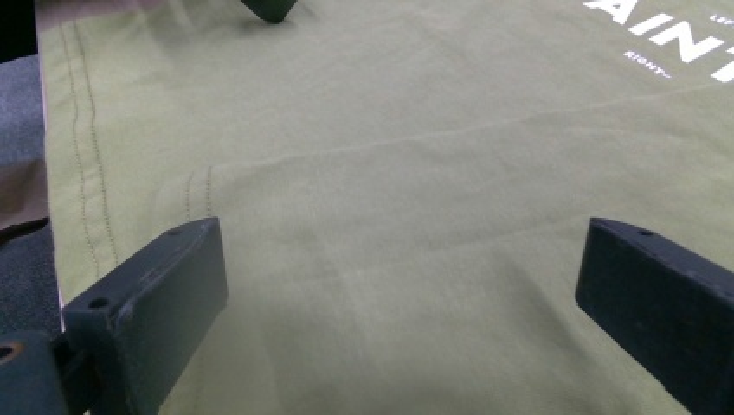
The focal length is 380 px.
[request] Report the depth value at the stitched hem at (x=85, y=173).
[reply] approx. 6.1 in
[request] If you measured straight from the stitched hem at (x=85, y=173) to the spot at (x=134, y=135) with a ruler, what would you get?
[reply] approx. 1.0 in
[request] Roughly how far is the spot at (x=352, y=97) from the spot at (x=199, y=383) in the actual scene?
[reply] approx. 4.9 in
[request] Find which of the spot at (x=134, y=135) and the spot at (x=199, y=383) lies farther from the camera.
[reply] the spot at (x=134, y=135)
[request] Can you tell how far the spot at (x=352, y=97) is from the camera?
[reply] approx. 6.6 in
